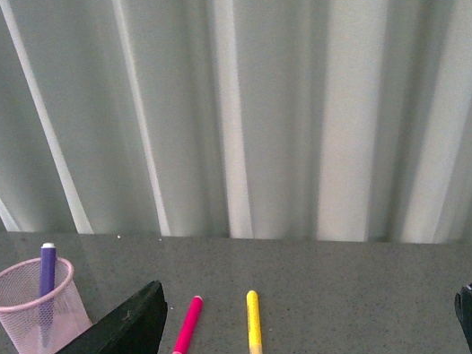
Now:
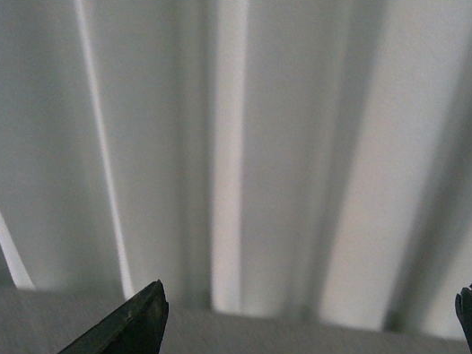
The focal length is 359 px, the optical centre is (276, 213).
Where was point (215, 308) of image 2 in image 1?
[233, 236]
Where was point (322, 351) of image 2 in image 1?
[319, 256]
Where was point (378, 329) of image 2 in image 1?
[364, 240]
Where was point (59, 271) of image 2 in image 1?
[108, 216]
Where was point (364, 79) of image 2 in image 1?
[327, 33]
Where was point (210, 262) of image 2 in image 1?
[226, 197]
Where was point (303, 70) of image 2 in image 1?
[281, 32]
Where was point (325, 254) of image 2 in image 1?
[315, 182]
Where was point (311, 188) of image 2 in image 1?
[299, 127]
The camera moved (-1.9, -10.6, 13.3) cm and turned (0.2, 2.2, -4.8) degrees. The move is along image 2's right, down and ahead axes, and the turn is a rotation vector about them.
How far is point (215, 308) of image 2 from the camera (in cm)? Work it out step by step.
In image 1: (233, 236)
Lens distortion: small
Without the rotation = (233, 236) rotated by (-0.2, -2.2, 4.8) degrees = (217, 233)
Shift in y = 233 − 308 = -75 px
Pixels from centre = 233 − 213 = 20 px
Depth = (focal length × move down − pixels from centre × move ahead) ÷ shift = (359 × (-10.6) − 20 × 13.3) ÷ (-75) = (-3805.4 − 266) ÷ (-75) = -4071.4 ÷ (-75) = 54.3 cm
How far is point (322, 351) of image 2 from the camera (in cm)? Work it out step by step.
In image 1: (319, 256)
Lens distortion: small
Without the rotation = (319, 256) rotated by (-0.2, -2.2, 4.8) degrees = (301, 260)
Shift in y = 260 − 351 = -91 px
Pixels from centre = 260 − 213 = 47 px
Depth = (focal length × move down − pixels from centre × move ahead) ÷ shift = (359 × (-10.6) − 47 × 13.3) ÷ (-91) = (-3805.4 − 625.1) ÷ (-91) = -4430.5 ÷ (-91) = 48.7 cm
